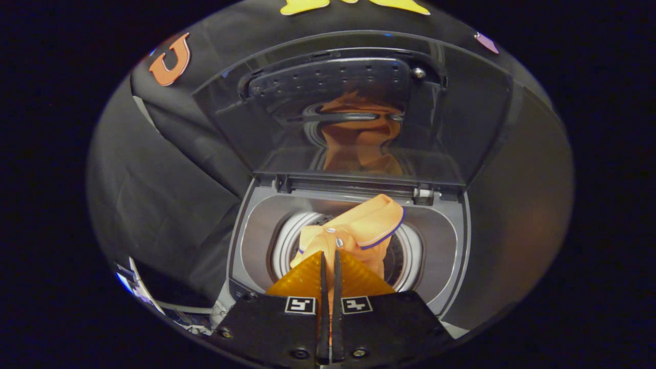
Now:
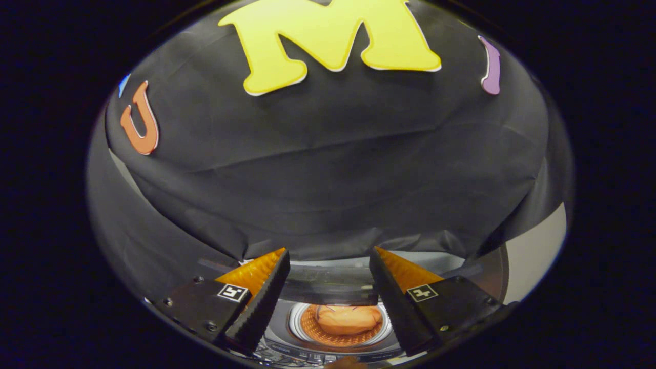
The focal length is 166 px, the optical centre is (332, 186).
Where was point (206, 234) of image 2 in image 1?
[211, 166]
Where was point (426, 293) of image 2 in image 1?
on the gripper
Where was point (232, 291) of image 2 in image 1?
on the gripper
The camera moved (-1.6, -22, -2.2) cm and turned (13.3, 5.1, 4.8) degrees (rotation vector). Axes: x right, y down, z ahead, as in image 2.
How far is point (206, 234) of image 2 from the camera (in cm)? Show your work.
Same point in image 1: (211, 166)
Lens distortion: too large to triangulate
Depth by eye ≈ 69.3 cm
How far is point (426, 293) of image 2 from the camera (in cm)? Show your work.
Same point in image 1: it moves with the camera, so can't triangulate
Depth by eye ≈ 6.0 cm
